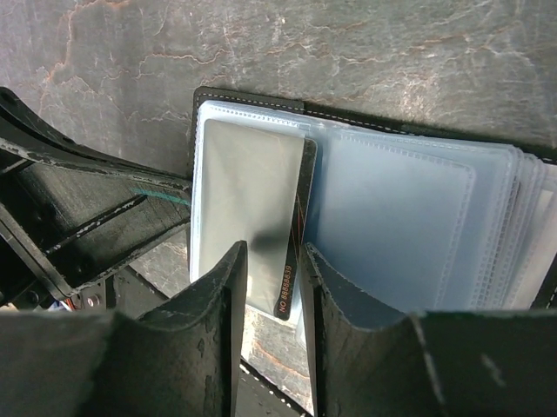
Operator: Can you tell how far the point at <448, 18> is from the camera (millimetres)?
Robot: Around 104 millimetres.
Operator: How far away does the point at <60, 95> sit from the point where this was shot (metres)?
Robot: Close to 0.276 metres.
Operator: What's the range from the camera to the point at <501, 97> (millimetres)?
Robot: Approximately 100 millimetres.
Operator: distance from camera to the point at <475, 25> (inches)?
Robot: That's 4.0 inches.
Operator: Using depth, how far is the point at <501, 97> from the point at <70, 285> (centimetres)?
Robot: Somewhere around 18.3 centimetres.
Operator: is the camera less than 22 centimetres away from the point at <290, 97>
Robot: yes
